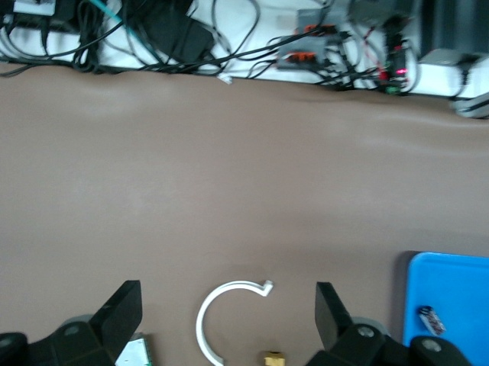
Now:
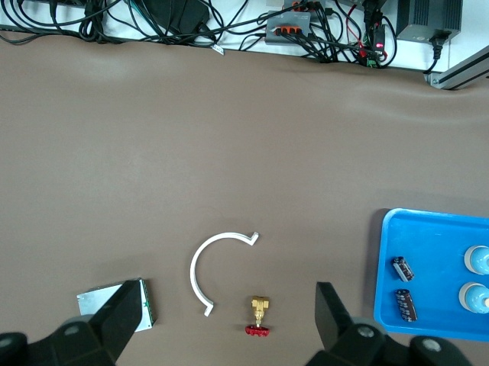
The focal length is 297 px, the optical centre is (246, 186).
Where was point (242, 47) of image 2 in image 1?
[251, 75]
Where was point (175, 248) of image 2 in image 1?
[179, 300]
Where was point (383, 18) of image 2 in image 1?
[404, 42]
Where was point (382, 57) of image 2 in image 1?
[404, 83]
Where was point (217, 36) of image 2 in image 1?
[223, 64]
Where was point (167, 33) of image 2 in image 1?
[168, 62]
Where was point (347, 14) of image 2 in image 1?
[364, 37]
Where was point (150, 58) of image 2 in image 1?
[150, 89]
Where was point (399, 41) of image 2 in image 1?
[421, 65]
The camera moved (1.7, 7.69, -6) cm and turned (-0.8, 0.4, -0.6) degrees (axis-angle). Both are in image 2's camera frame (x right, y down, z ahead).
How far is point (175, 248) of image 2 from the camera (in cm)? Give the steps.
In image 1: (179, 300)
Lens distortion: small
Corrected for the turn = (179, 300) rotated by (0.8, -0.4, 0.6) degrees = (176, 295)
Disparity in y = 295 - 248 = 47 px
Pixels from centre = 295 - 186 = 109 px
Depth = (focal length * move down - pixels from centre * move ahead) / disparity = (297 * 7.69 - 109 * (-6)) / 47 = (2283.93 - (-654)) / 47 = 2937.93 / 47 = 62.5 cm
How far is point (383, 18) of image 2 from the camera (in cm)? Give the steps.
In image 1: (404, 42)
Lens distortion: small
Corrected for the turn = (404, 42) rotated by (0.8, -0.4, 0.6) degrees = (404, 39)
Disparity in x = 404 - 383 = 21 px
Pixels from centre = 404 - 246 = 158 px
Depth = (focal length * move right - pixels from centre * move ahead) / disparity = (297 * 1.7 - 158 * (-6)) / 21 = (504.9 - (-948)) / 21 = 1452.9 / 21 = 69.2 cm
